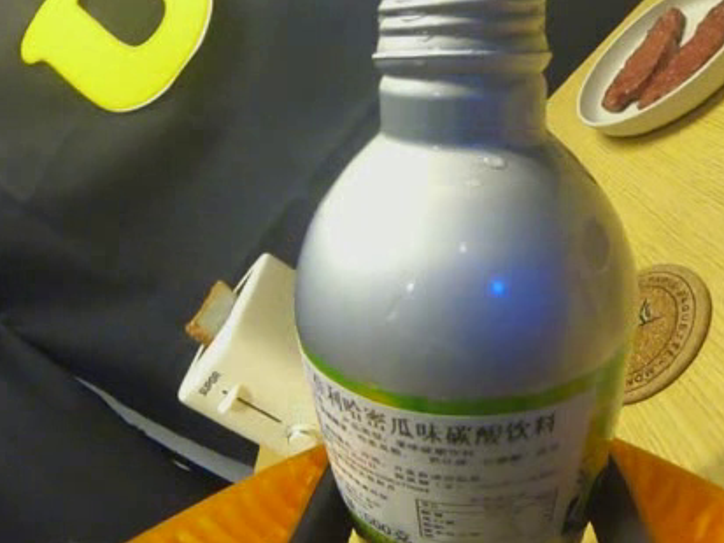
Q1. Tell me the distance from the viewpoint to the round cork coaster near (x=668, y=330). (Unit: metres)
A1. 0.273 metres

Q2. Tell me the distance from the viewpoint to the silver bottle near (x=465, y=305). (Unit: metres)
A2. 0.079 metres

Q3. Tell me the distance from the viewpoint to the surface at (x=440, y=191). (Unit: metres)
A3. 0.082 metres

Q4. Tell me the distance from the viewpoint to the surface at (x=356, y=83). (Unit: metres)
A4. 0.733 metres

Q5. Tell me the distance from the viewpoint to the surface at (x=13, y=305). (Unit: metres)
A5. 0.894 metres

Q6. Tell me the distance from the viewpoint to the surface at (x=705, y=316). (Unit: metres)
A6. 0.257 metres

